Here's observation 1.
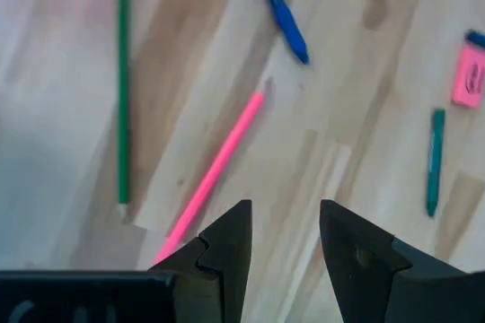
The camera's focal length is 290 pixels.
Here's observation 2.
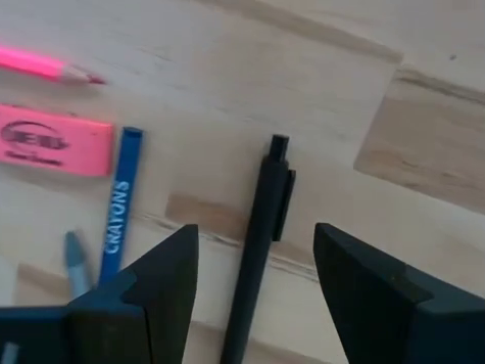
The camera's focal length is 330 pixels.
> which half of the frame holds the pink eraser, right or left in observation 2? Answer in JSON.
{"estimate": "left"}
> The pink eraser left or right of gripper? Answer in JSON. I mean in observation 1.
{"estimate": "right"}
